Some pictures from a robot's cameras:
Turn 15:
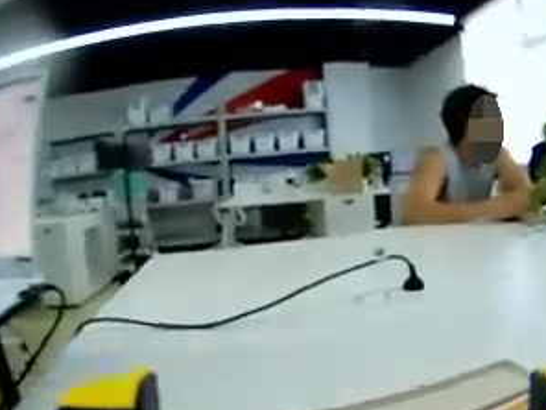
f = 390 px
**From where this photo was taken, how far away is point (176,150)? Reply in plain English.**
The z-distance from the camera to point (176,150) is 511 cm.

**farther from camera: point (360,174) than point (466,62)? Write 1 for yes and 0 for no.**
0

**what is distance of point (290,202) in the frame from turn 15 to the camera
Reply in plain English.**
Point (290,202) in the frame from turn 15 appears at a camera distance of 309 cm.

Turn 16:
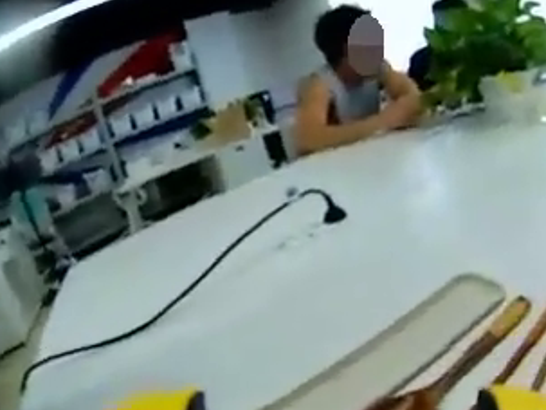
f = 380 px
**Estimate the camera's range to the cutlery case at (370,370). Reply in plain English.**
The z-distance from the camera to the cutlery case at (370,370) is 26 cm.

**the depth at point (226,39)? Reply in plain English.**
The distance between the lens and point (226,39) is 501 cm.

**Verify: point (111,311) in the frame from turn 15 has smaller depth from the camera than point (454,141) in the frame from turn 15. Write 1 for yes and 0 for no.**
1

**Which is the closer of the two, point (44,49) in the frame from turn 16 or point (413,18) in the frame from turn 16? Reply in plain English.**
Of the two, point (44,49) in the frame from turn 16 and point (413,18) in the frame from turn 16, the one nearest the camera is point (413,18) in the frame from turn 16.

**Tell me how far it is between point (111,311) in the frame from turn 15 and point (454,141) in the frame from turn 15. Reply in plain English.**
Taking depth into account, point (111,311) in the frame from turn 15 and point (454,141) in the frame from turn 15 are 128 cm apart.

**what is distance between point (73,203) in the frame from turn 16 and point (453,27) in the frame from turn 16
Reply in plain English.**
A straight line from point (73,203) in the frame from turn 16 to point (453,27) in the frame from turn 16 would be 481 cm long.

